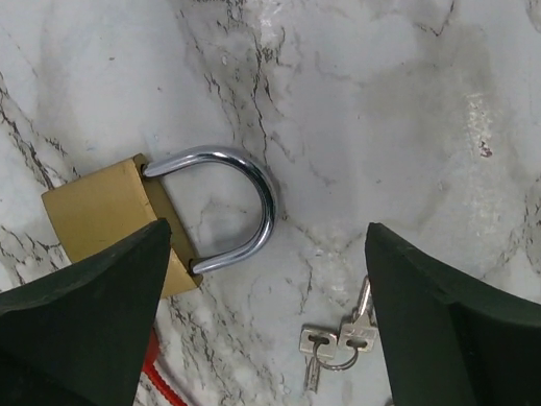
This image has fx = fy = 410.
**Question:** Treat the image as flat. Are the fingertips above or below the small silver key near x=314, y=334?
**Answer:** above

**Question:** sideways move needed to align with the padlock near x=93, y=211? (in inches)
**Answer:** 3 inches to the left

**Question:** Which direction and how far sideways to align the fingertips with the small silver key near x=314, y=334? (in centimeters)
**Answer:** 2 centimeters to the right

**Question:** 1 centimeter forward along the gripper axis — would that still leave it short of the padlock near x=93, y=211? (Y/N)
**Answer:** Y

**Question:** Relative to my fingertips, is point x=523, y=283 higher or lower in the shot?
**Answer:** lower

